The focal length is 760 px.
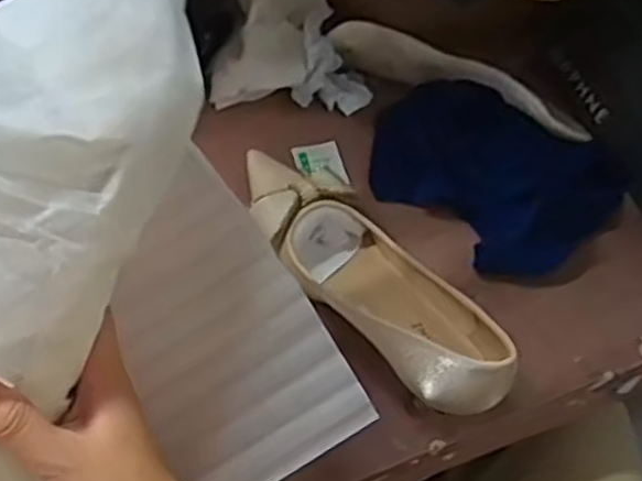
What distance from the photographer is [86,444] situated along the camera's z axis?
291 millimetres

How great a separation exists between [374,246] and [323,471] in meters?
0.171

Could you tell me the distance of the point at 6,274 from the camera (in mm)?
264

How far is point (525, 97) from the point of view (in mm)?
649

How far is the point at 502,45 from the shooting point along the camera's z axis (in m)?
0.644

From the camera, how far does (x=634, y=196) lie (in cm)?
65.8

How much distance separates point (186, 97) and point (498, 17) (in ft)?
1.187

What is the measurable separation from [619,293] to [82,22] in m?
0.451

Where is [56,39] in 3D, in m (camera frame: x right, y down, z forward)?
(-0.107, -0.081, 0.306)

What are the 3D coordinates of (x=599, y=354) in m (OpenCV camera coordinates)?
(0.192, 0.087, 0.603)

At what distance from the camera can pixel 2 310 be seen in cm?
26.9

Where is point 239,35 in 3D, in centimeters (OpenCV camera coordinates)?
(-6.7, -15.3, 61.0)

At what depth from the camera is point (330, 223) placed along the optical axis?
22.04 inches

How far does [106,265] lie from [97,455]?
0.255 feet

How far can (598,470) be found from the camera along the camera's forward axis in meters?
0.677

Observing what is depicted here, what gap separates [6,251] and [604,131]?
0.519 m

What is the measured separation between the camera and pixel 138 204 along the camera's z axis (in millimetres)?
306
